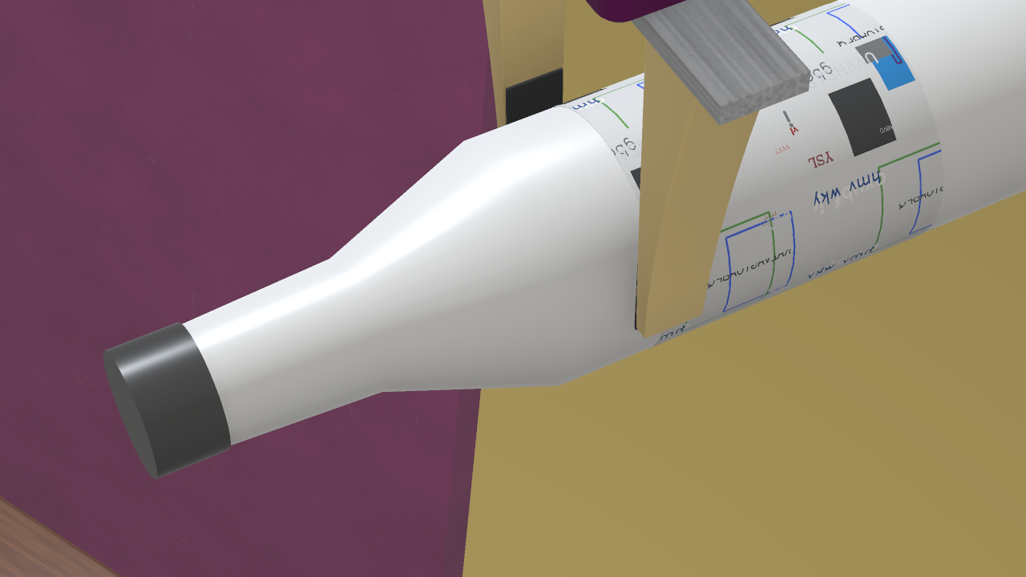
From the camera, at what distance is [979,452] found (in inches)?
68.67

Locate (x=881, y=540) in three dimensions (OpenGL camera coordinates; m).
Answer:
(0.276, -0.189, -1.686)

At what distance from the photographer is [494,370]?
497mm

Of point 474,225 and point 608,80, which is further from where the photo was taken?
point 608,80

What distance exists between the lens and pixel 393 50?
899 mm

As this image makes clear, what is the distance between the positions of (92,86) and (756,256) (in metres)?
0.605

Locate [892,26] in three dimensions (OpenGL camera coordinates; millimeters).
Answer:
(88, 61, -521)

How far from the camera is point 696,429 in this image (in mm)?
1739

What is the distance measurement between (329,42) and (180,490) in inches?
16.95

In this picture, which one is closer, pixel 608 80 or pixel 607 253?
pixel 607 253

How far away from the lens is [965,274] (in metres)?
1.858

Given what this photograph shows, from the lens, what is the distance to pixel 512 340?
49.1cm

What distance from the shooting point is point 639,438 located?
173.0 cm

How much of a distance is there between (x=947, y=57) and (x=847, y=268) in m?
1.346

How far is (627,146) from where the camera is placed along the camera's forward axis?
1.630 feet

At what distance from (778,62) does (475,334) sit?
105 mm

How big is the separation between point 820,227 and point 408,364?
99 mm

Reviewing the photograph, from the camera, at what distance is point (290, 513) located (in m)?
1.214

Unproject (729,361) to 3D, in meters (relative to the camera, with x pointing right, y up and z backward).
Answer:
(0.171, -0.058, -1.783)

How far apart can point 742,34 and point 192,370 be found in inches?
5.48
